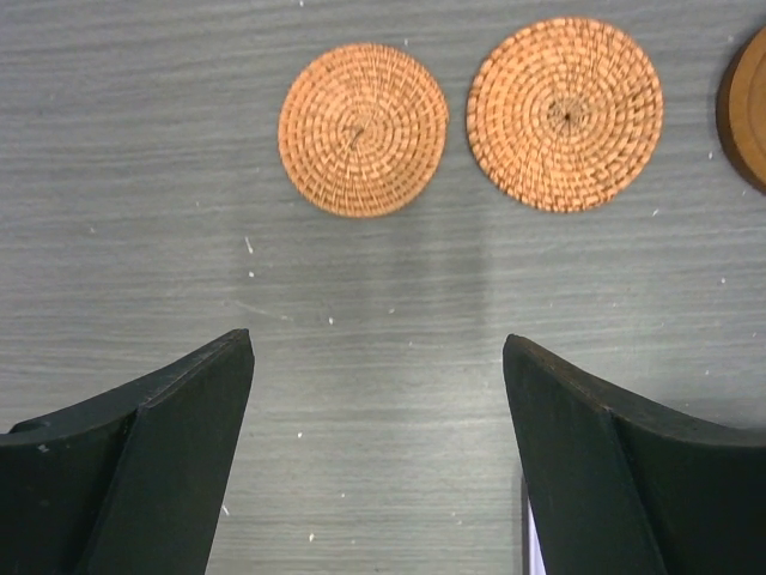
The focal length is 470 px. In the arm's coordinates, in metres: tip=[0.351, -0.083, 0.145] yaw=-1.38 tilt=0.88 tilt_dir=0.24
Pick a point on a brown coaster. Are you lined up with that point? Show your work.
Brown coaster: at (365, 114)
Where the gripper would land if lowered straight down: (391, 317)
Gap right in the picture ≈ -0.015 m
Gap up in the picture ≈ 0.116 m
Picture right, in the arm's axes = (cos(yaw), sin(yaw)) = (cos(-1.38), sin(-1.38)) = (0.190, -0.982)
Picture up, in the arm's axes = (-sin(yaw), cos(yaw)) = (0.982, 0.190)
Move = gap right * picture right + gap up * picture up = -0.015 * (0.190, -0.982) + 0.116 * (0.982, 0.190) = (0.111, 0.037) m
Target = tip + move = (0.351, -0.083) + (0.111, 0.037) = (0.462, -0.046) m
Distance to move = sqrt(0.111^2 + 0.037^2) = 0.117 m
Lined up (within 0.02 m)? 0.117 >= 0.02, so no
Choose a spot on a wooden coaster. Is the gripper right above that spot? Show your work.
Wooden coaster: at (740, 119)
Where the gripper would land if lowered straight down: (391, 317)
Gap right in the picture ≈ 0.186 m
Gap up in the picture ≈ 0.109 m
Picture right, in the arm's axes = (cos(yaw), sin(yaw)) = (cos(-1.38), sin(-1.38)) = (0.190, -0.982)
Picture up, in the arm's axes = (-sin(yaw), cos(yaw)) = (0.982, 0.190)
Move = gap right * picture right + gap up * picture up = 0.186 * (0.190, -0.982) + 0.109 * (0.982, 0.190) = (0.142, -0.162) m
Target = tip + move = (0.351, -0.083) + (0.142, -0.162) = (0.493, -0.245) m
Distance to move = sqrt(0.142^2 + (-0.162)^2) = 0.215 m
Lined up (within 0.02 m)? 0.215 >= 0.02, so no
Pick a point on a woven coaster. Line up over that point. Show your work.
Woven coaster: at (565, 98)
Where the gripper would land if lowered straight down: (391, 317)
Gap right in the picture ≈ 0.097 m
Gap up in the picture ≈ 0.123 m
Picture right, in the arm's axes = (cos(yaw), sin(yaw)) = (cos(-1.38), sin(-1.38)) = (0.190, -0.982)
Picture up, in the arm's axes = (-sin(yaw), cos(yaw)) = (0.982, 0.190)
Move = gap right * picture right + gap up * picture up = 0.097 * (0.190, -0.982) + 0.123 * (0.982, 0.190) = (0.139, -0.072) m
Target = tip + move = (0.351, -0.083) + (0.139, -0.072) = (0.490, -0.155) m
Distance to move = sqrt(0.139^2 + (-0.072)^2) = 0.157 m
Already lined up (within 0.02 m)? 0.157 >= 0.02, so no
